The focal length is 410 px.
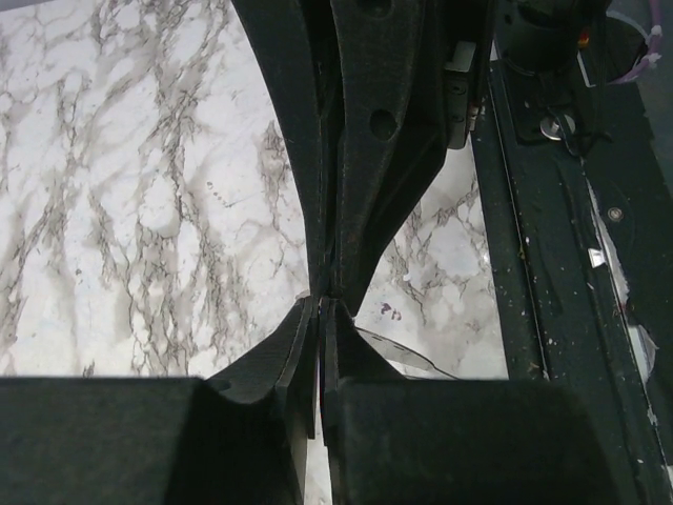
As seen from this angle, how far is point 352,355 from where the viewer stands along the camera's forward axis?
9.6cm

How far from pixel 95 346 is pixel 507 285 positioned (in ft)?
1.276

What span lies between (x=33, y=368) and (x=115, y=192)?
20.0 centimetres

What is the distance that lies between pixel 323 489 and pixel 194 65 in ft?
1.625

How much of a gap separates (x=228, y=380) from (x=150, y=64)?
1.886 ft

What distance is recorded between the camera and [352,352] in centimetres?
9.7

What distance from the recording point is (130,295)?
1.348 ft

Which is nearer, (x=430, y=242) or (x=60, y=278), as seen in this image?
(x=430, y=242)

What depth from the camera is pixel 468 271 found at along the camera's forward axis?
14.04 inches

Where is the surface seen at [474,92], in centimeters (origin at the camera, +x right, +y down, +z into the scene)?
(4.6, -5.7, 14.1)

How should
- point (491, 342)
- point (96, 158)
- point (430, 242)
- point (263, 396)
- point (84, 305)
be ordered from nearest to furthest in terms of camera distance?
point (263, 396) → point (491, 342) → point (430, 242) → point (84, 305) → point (96, 158)

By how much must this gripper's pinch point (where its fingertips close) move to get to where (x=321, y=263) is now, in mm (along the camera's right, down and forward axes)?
(0, -17, 2)

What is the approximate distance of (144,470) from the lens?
1.44 inches

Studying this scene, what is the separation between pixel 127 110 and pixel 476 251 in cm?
44.8

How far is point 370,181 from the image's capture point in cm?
12.8

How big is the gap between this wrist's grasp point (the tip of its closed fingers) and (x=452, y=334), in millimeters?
220

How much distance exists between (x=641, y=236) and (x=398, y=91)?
1.085 feet

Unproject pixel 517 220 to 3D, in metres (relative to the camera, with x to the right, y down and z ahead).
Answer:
(0.160, -0.033, 0.370)

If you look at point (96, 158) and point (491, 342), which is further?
point (96, 158)

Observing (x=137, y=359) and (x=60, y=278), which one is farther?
(x=60, y=278)

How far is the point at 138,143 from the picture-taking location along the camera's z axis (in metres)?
0.484

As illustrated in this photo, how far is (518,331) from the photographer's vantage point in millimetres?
334

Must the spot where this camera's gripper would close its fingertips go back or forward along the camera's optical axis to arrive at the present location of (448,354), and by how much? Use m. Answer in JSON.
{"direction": "forward", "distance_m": 0.186}

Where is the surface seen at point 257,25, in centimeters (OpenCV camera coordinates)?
(-2.2, -6.1, 10.7)

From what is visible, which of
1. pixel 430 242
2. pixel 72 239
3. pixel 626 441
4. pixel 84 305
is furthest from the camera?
pixel 72 239

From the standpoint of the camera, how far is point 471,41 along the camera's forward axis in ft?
0.417

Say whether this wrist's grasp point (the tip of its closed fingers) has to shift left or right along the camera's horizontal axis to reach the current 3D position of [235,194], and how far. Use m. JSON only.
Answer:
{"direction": "left", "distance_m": 0.103}
